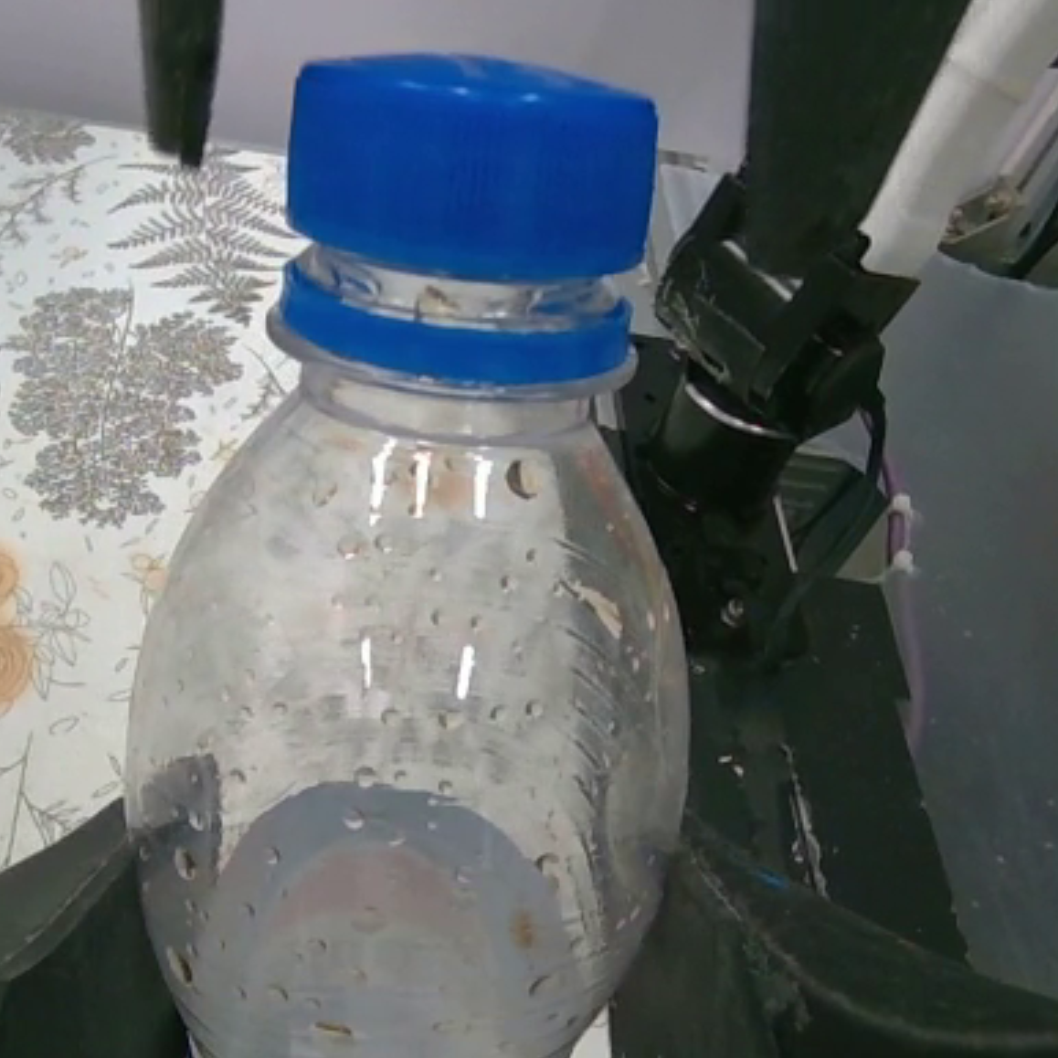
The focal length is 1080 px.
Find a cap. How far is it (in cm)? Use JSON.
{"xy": [483, 168], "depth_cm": 7.6}
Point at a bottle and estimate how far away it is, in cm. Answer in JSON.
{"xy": [412, 716], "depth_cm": 9.2}
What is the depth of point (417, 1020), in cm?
10.1
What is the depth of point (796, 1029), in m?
0.07
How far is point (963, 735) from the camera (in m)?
0.46
